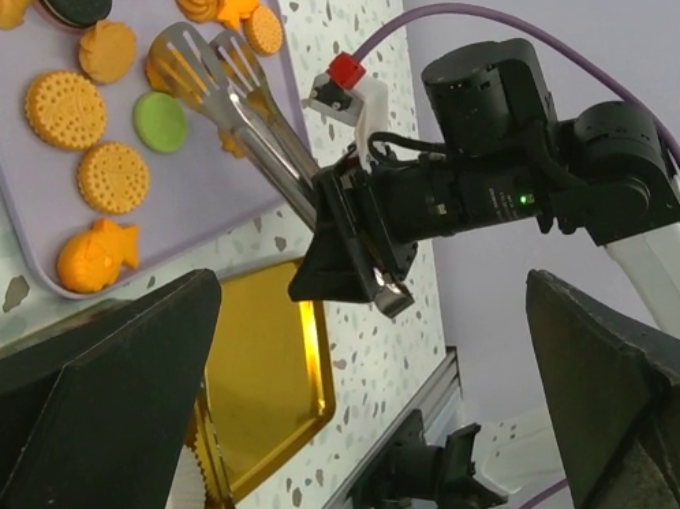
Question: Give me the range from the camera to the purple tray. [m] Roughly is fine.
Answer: About 0.43 meters

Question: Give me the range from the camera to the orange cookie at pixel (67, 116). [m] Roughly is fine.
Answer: About 0.32 meters

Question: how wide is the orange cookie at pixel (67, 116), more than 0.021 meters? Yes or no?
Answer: Yes

